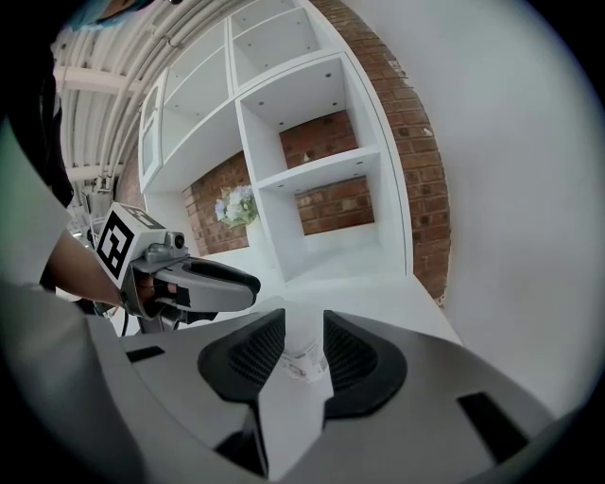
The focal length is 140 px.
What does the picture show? A fisheye view past black-tipped gripper jaws shows a white shelving unit against a brick wall, with flowers and another hand-held gripper to the left.
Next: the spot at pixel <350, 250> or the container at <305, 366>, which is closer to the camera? the container at <305, 366>
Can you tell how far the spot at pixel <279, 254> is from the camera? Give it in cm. 33.8 cm
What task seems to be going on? Someone seems to be using hand-held grippers to handle a small, pale item at a white shelving unit.
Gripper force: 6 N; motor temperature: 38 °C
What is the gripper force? 6 N
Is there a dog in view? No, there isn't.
